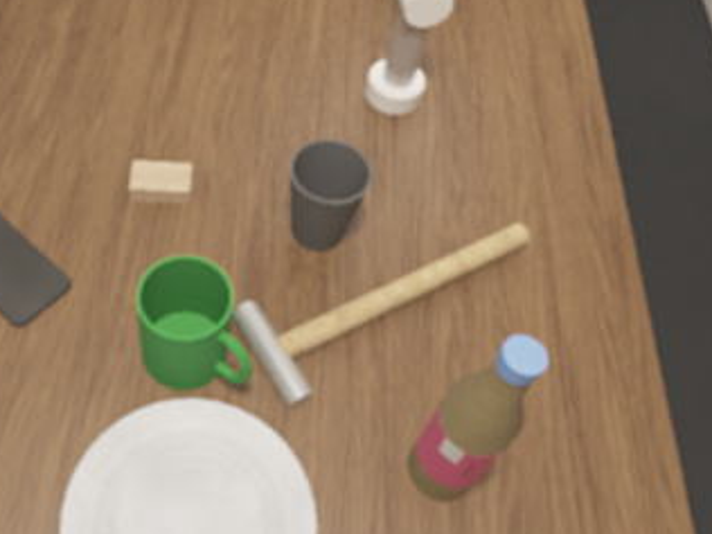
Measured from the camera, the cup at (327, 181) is 88.4 cm away.
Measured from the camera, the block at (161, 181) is 87.9 cm away.
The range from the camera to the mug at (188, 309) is 81.3 cm.
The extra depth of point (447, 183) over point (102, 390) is 21.2 cm.
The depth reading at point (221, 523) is 71.6 cm.
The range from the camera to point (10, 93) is 93.6 cm.
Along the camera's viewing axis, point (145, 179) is 87.7 cm out.
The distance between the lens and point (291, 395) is 77.1 cm.
